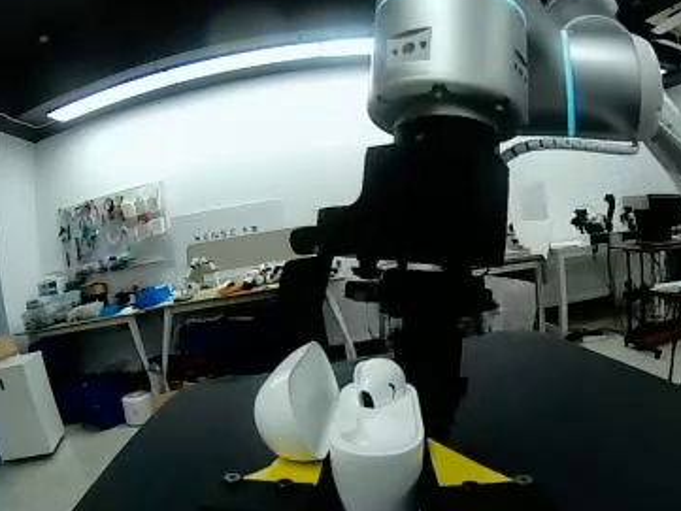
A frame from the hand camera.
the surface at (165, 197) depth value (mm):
3071
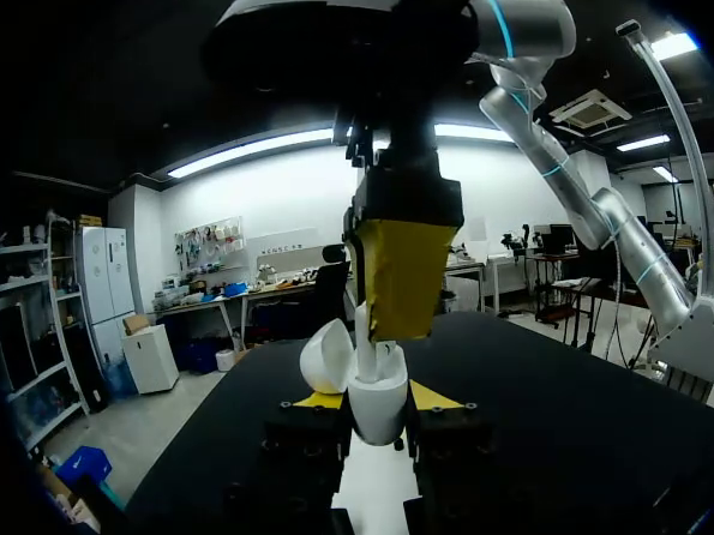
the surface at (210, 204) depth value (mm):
3036
